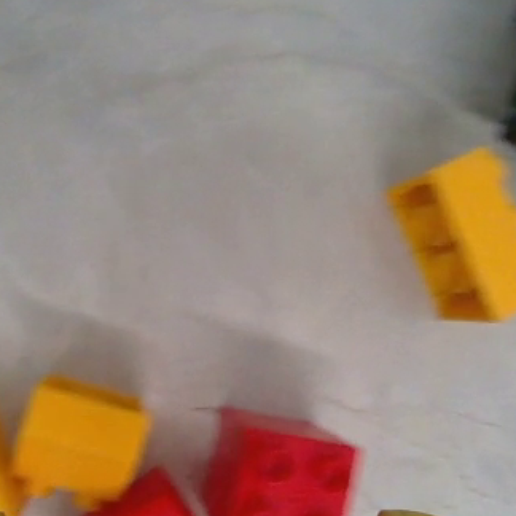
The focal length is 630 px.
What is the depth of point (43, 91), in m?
0.192
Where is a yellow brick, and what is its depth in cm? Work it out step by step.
Pixel: (472, 231)
Edges: (439, 166), (506, 318)
Size in pixels = sqrt((506 - 439)^2 + (318 - 166)^2) = 166 px
Real size ≈ 4.7 cm
Depth = focal length * real size / size in pixels = 630 * 4.7 / 166 = 17.8 cm
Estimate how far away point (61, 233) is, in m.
0.193
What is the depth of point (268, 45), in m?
0.201
